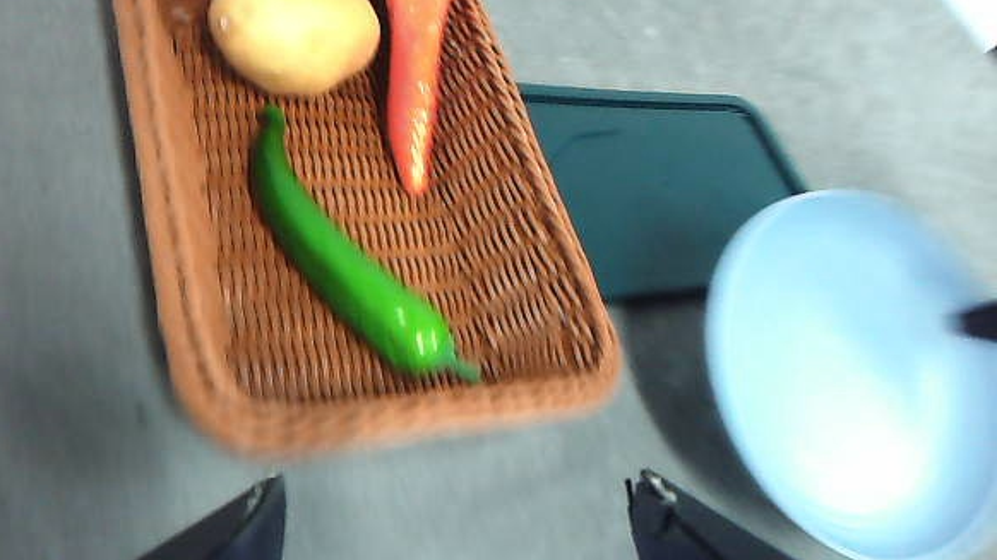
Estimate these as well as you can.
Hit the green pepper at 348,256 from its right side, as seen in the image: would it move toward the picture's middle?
no
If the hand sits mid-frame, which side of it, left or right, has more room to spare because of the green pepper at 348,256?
right
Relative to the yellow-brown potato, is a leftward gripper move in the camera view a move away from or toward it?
toward
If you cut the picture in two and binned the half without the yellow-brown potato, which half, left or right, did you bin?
right
